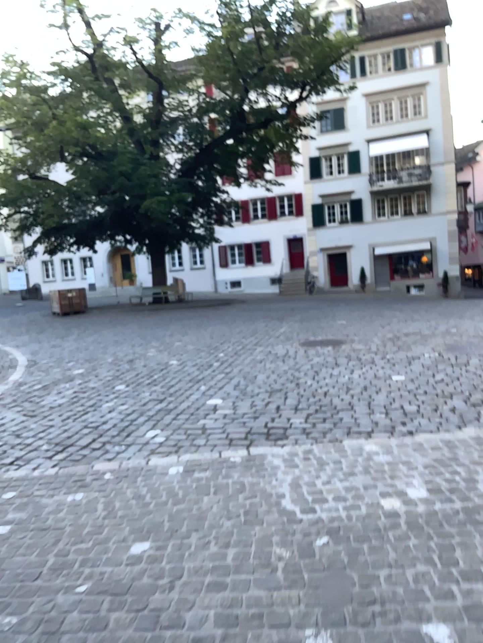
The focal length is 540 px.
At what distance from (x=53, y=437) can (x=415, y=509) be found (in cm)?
312

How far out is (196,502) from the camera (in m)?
3.14

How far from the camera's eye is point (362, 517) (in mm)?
2826

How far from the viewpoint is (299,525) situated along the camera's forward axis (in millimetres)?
2779

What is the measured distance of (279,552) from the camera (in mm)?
2520

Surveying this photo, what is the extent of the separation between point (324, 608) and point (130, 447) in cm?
249

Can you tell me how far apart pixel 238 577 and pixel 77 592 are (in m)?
0.69

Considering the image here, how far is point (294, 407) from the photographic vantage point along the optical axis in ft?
16.0

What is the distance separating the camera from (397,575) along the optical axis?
2.30 m

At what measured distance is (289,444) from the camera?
4113 millimetres

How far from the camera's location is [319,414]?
463 centimetres

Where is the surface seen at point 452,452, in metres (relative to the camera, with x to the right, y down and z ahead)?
(1.43, 0.93, 3.65)

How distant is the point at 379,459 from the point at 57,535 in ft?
6.81

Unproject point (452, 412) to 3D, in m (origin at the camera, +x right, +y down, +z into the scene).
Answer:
(1.65, 0.76, 4.19)

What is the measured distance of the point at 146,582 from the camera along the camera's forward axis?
7.68 feet

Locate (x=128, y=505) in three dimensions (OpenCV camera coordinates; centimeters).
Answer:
(-66, 112, 316)
